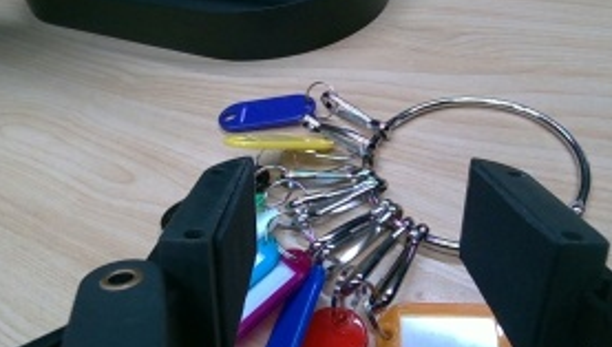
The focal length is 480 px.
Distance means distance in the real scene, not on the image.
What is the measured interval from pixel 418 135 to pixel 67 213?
0.15m

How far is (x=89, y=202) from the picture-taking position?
21.0cm

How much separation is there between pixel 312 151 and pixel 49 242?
0.11m

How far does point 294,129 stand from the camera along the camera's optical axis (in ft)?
0.73

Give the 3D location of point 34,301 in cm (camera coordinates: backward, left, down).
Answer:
(-17.7, 9.9, 4.7)

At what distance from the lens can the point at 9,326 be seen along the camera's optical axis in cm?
17.1

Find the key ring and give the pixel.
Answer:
(515, 118)

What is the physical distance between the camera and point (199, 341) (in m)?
0.08

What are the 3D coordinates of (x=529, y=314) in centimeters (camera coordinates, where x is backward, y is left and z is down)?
(-7.7, -3.7, 2.3)

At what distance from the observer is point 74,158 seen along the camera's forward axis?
0.765 feet

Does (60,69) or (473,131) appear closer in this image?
(473,131)

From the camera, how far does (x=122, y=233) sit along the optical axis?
0.638 ft

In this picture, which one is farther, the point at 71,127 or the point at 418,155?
the point at 71,127

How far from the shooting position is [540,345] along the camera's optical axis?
75 millimetres

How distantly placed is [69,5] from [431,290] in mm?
292

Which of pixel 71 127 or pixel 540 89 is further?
pixel 71 127

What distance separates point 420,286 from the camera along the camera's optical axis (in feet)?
0.52
